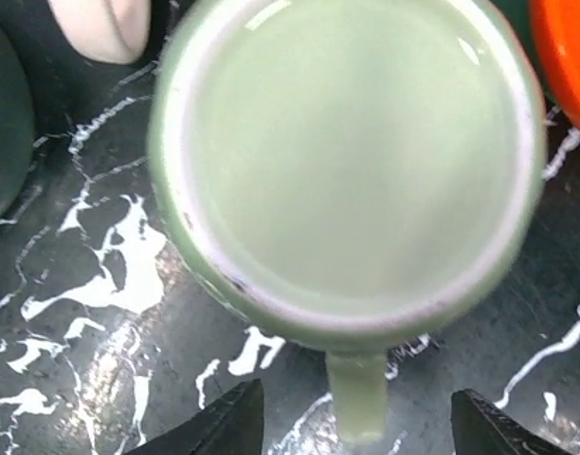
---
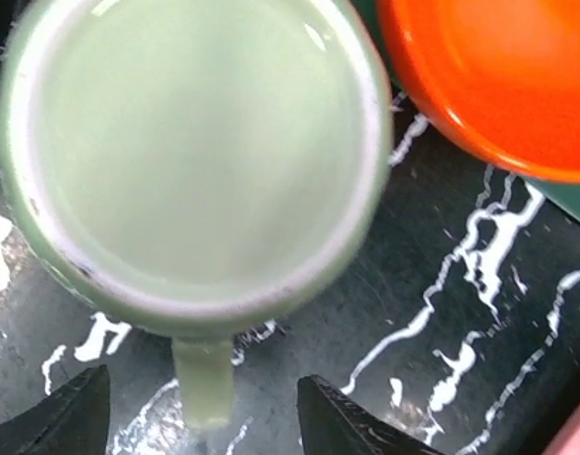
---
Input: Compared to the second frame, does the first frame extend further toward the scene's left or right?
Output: Left.
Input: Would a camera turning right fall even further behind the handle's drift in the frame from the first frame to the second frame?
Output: Yes.
